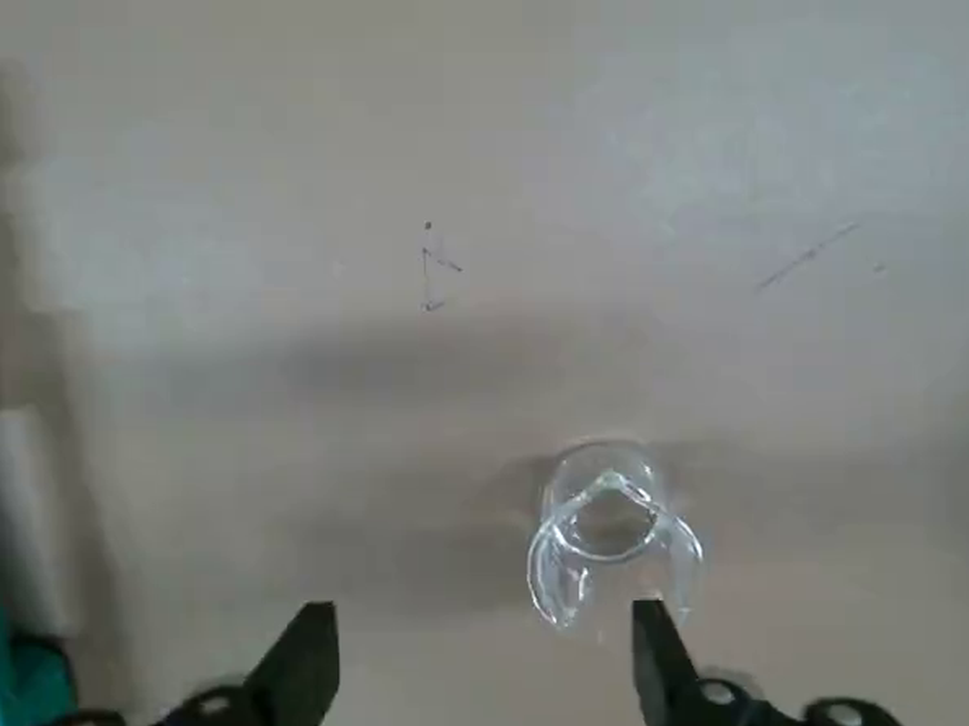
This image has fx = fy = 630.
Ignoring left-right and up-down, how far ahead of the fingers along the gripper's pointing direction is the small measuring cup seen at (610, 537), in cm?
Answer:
approx. 8.3 centimetres
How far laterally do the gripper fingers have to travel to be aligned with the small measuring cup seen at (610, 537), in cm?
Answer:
right: 4.1 centimetres
